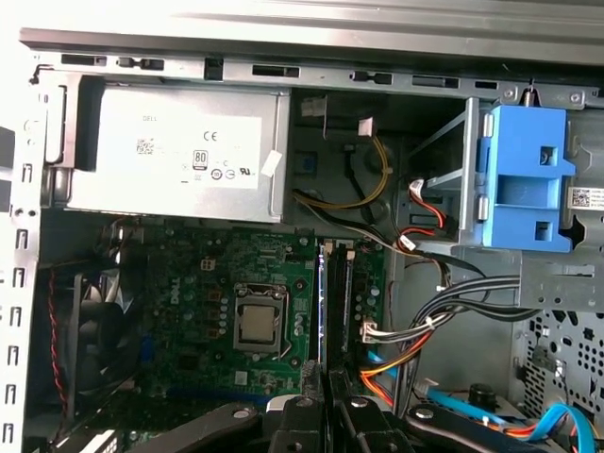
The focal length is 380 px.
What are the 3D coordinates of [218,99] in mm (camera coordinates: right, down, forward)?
(-49, -79, 223)

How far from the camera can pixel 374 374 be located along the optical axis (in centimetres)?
32.5

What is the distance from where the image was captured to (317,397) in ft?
0.377

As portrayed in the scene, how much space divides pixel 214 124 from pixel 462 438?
19.7 cm

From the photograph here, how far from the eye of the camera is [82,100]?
0.711 feet

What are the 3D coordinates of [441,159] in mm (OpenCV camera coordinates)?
(104, -54, 276)

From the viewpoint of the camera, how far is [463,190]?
0.218 m

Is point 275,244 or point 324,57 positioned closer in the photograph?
point 324,57

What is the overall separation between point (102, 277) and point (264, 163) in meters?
0.142

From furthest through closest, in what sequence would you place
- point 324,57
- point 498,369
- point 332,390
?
point 498,369, point 324,57, point 332,390

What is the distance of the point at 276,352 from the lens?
36.2 cm

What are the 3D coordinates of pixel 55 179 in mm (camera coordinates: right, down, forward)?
(-146, -31, 220)

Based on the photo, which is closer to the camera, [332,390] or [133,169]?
[332,390]

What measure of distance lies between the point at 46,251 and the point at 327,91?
0.192 metres

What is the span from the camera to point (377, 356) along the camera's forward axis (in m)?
0.332

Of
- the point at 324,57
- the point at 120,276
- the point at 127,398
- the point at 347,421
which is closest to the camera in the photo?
the point at 347,421

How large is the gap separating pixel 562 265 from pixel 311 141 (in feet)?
0.785

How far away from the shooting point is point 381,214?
374mm

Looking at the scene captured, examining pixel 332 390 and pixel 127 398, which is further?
pixel 127 398

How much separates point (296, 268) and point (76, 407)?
0.205 metres

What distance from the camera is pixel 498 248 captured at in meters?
0.217

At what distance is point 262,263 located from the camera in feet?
1.199

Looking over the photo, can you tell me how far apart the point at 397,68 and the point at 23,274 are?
244mm
